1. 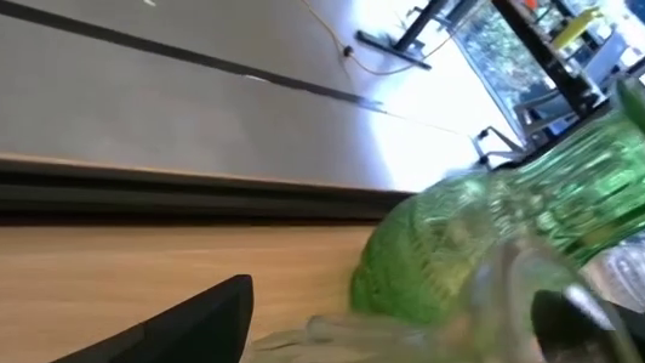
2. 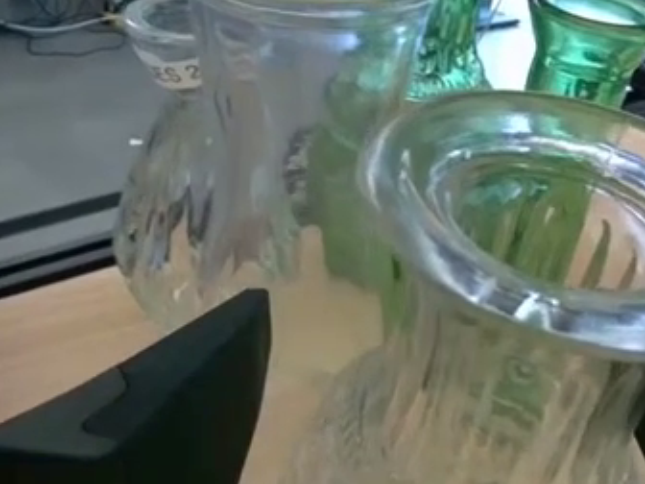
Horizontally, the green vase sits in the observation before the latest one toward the right.
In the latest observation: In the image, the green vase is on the right.
